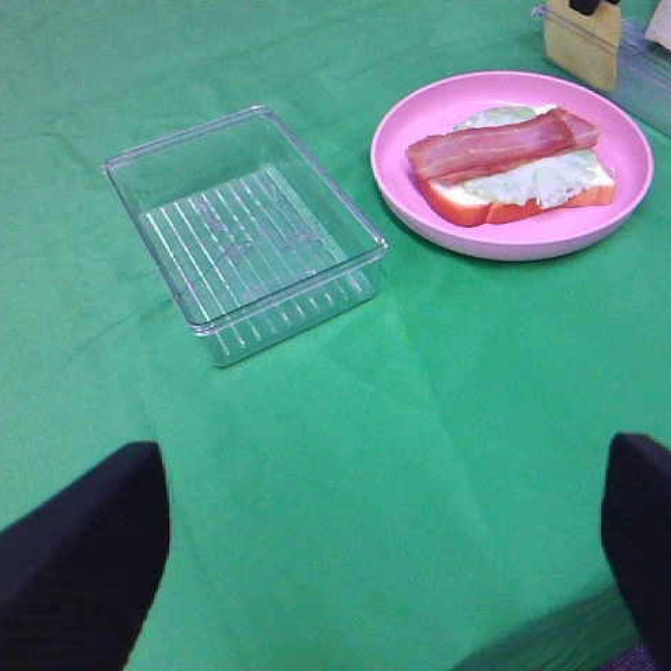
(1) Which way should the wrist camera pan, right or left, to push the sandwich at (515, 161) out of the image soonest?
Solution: Left
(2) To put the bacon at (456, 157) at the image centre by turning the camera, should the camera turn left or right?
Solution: Right
